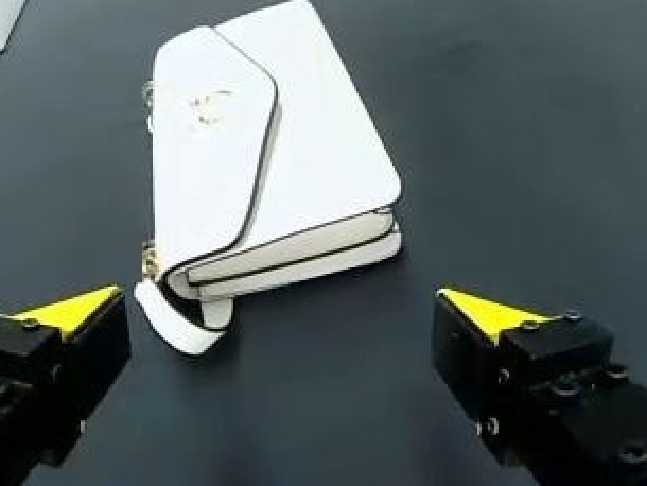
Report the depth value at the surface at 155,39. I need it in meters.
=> Depth: 0.409 m.
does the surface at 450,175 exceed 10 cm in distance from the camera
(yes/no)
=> Yes
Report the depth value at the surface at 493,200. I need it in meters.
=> 0.286 m, roughly.
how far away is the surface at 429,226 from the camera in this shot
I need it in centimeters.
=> Close to 28.3 cm.
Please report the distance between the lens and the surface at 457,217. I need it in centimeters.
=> It's about 28.4 cm away.
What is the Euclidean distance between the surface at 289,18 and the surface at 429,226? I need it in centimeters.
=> It's about 18.7 cm.
